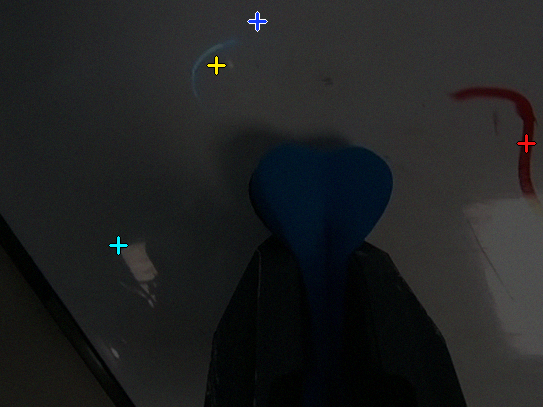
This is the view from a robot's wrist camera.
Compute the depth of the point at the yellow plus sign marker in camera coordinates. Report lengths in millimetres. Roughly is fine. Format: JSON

{"estimate_mm": 120}

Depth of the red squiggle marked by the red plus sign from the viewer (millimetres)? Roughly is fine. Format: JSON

{"estimate_mm": 118}

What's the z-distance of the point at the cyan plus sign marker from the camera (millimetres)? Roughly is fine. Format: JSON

{"estimate_mm": 129}

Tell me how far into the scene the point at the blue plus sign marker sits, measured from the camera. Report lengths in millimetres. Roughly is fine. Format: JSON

{"estimate_mm": 118}

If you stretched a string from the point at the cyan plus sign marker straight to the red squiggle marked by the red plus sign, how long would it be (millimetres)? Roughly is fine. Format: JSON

{"estimate_mm": 108}

